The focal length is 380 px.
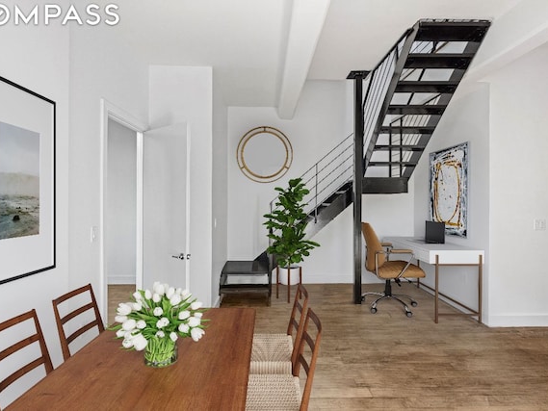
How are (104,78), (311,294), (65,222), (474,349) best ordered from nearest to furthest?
(65,222) < (104,78) < (474,349) < (311,294)

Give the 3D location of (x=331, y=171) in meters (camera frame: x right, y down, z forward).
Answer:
(0.92, -0.54, 6.06)

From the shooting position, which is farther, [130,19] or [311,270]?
[311,270]

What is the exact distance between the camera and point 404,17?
3285 millimetres

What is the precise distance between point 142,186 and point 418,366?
301 cm

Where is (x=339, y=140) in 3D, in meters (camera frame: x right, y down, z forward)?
(1.06, -1.06, 6.18)

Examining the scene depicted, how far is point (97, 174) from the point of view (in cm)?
283

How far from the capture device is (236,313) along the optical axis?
7.44 ft

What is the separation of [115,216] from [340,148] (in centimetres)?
380

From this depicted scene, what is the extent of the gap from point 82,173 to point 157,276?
1.48 metres

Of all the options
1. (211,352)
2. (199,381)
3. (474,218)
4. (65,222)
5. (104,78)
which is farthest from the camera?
(474,218)

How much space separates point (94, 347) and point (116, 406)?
575 millimetres

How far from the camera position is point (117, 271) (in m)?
6.07

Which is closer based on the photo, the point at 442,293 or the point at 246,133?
the point at 442,293

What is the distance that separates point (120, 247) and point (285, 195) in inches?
116

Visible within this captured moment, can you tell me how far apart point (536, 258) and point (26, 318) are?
15.2 feet

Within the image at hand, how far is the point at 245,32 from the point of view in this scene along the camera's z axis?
3169 millimetres

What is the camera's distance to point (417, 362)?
3.19 metres

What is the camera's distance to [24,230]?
2.02 m

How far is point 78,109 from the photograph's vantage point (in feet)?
8.39

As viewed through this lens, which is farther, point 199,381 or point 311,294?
point 311,294

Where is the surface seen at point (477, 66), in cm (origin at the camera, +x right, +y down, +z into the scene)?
(194, -133, 367)

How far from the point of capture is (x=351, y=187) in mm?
5504
